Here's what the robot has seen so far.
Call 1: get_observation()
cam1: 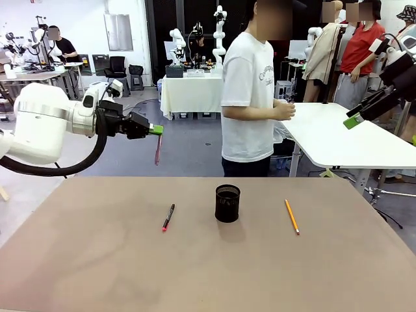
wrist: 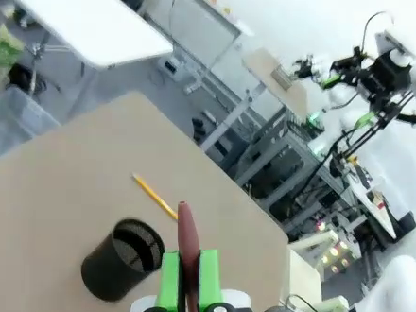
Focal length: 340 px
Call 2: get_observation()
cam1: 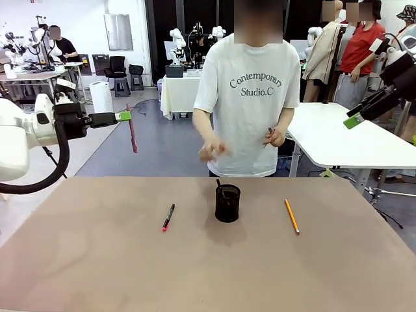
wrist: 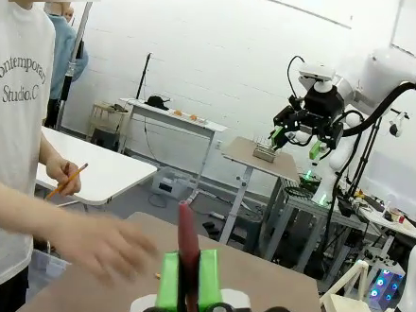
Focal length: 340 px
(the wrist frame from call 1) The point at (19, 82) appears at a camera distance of 1.90 m.
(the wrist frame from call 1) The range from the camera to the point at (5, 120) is 1.67 m.
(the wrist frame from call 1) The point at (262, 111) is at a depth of 4.22 m.
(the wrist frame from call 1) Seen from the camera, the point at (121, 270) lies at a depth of 0.41 m.
